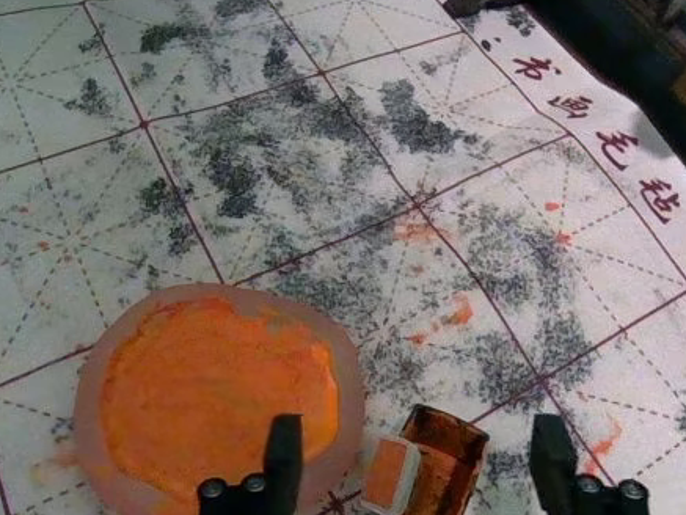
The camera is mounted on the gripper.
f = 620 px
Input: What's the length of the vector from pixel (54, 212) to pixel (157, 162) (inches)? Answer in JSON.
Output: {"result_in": 2.0}
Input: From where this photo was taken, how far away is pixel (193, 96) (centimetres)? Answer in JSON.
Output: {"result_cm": 32.3}
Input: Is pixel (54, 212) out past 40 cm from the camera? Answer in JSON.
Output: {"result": false}
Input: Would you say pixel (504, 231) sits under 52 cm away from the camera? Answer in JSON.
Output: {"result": true}
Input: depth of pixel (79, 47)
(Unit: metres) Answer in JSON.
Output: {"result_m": 0.332}
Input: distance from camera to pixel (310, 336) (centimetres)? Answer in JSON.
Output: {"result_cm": 24.3}
